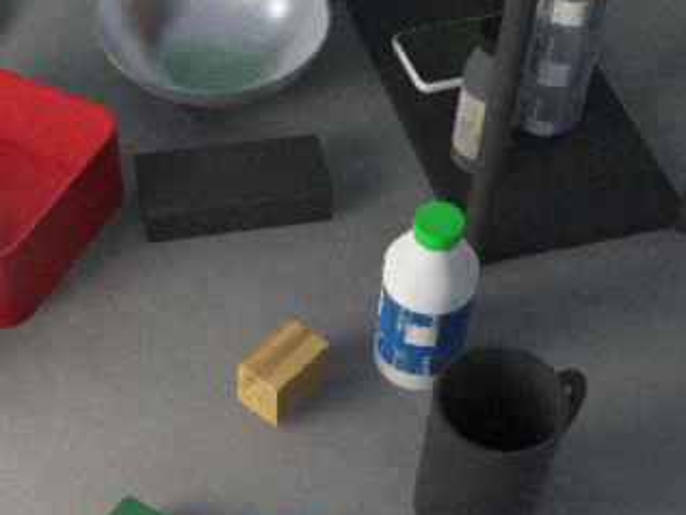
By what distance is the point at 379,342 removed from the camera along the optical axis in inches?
33.37

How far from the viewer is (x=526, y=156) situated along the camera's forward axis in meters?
0.989

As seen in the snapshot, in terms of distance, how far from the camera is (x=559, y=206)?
95.5 cm

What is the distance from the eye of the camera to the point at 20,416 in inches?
32.42

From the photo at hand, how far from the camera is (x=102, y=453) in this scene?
80.8 centimetres

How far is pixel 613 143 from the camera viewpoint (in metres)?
1.004

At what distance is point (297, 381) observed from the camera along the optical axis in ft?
2.676
